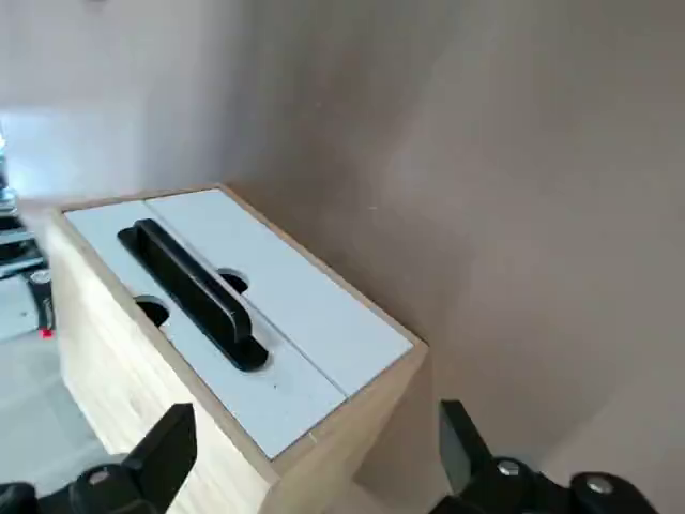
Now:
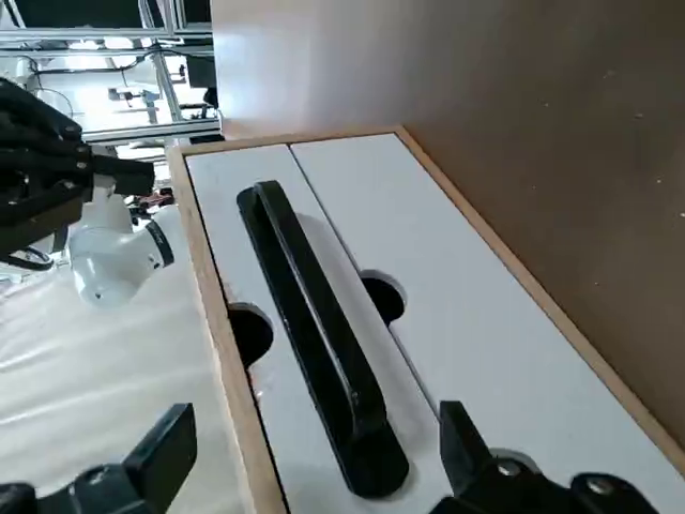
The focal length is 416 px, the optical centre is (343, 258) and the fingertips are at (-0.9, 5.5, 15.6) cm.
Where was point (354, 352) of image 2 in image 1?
[228, 296]
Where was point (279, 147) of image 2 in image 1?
[135, 202]
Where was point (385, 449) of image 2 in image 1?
[252, 348]
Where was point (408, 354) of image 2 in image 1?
[254, 305]
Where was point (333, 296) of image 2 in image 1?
[208, 272]
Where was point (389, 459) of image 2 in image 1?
[255, 352]
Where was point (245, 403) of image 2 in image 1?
[164, 343]
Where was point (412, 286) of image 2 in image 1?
[250, 272]
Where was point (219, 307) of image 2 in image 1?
[129, 299]
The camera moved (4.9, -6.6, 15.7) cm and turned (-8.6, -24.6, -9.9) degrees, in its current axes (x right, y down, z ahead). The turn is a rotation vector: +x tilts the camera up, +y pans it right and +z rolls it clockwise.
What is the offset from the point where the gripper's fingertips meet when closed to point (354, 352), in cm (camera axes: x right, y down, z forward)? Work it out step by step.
In image 1: (228, 296)
Lens distortion: small
Without the rotation = (228, 296) rotated by (8.6, 24.6, 9.9) degrees = (410, 228)
Shift in y = 228 − 352 = -124 px
Pixels from centre = 228 − 258 = -30 px
Depth = (focal length × move down − pixels from centre × move ahead) / shift = (416 × (-6.6) − (-30) × 15.7) / (-124) = (-2745.6 − (-471)) / (-124) = -2274.6 / (-124) = 18.3 cm
Right of the camera = (x − centre x) × depth / focal length = (354 − 343) × 18.3 / 416 = 0.5 cm
Down from the camera = (y − centre y) × depth / focal length = (352 − 258) × 18.3 / 416 = 4.1 cm
From the fingertips = (right, down, depth) − fingertips = (0.5, 4.1, 18.3) − (-0.9, 5.5, 15.6) = (1.4, -1.4, 2.7) cm
If I closed now, would that point be between the fingertips? no
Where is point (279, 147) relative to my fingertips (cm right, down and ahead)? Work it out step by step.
In image 1: (135, 202)
Lens distortion: small
Without the rotation = (135, 202) rotated by (8.6, 24.6, 9.9) degrees = (341, 127)
Shift in x = 341 − 279 = 62 px
Pixels from centre = 341 − 343 = -2 px
Depth = (focal length × move right − pixels from centre × move ahead) / shift = (416 × 4.9 − (-2) × 15.7) / 62 = (2038.4 − (-31.4)) / 62 = 2069.8 / 62 = 33.4 cm
Right of the camera = (x − centre x) × depth / focal length = (279 − 343) × 33.4 / 416 = -5.1 cm
Down from the camera = (y − centre y) × depth / focal length = (147 − 258) × 33.4 / 416 = -8.9 cm
From the fingertips = (right, down, depth) − fingertips = (-5.1, -8.9, 33.4) − (-0.9, 5.5, 15.6) = (-4.2, -14.4, 17.8) cm
If I closed now, would that point be between the fingertips? no
